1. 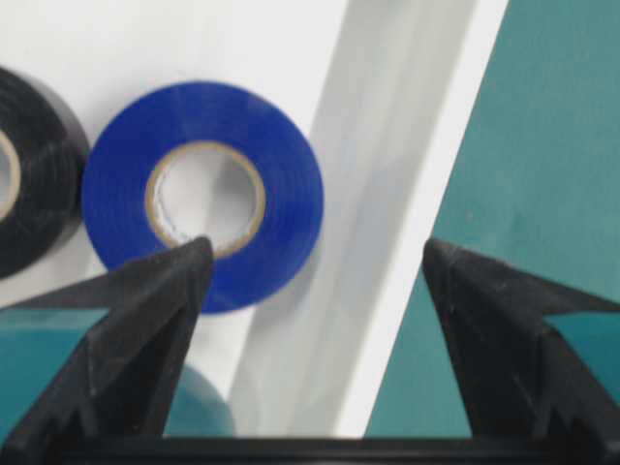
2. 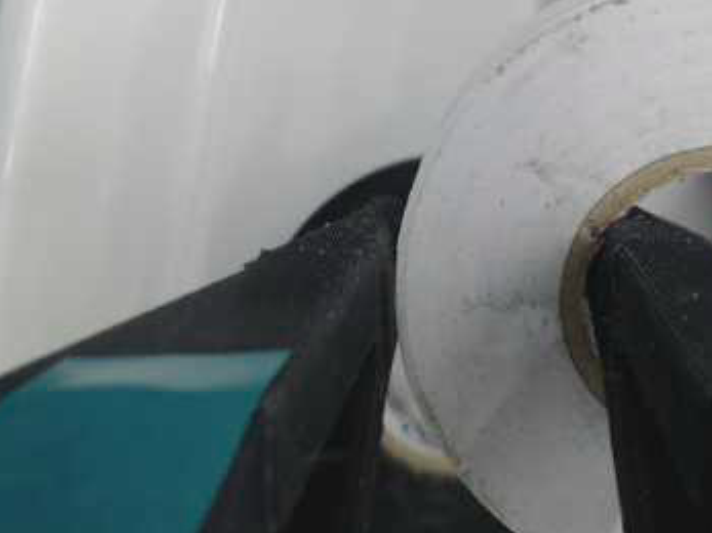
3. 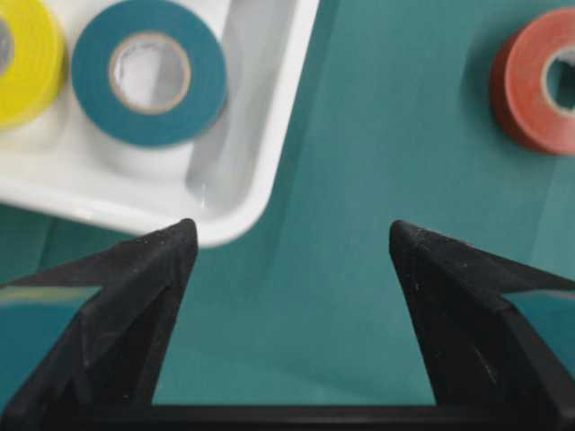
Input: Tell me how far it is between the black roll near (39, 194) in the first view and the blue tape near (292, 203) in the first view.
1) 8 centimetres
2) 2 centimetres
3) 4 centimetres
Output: 1)
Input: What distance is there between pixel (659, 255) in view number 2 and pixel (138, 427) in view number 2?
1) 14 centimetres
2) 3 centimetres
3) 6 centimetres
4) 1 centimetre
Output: 3)
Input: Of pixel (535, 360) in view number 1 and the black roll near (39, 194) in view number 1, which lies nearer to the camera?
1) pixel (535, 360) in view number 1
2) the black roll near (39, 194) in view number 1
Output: 1)
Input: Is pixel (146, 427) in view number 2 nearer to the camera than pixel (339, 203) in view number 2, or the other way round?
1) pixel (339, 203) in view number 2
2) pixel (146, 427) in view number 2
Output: 2)
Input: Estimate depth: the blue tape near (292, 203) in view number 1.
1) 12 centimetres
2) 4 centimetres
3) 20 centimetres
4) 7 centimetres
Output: 3)
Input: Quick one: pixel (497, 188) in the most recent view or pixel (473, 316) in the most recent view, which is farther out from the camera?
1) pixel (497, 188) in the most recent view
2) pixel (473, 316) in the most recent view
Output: 1)
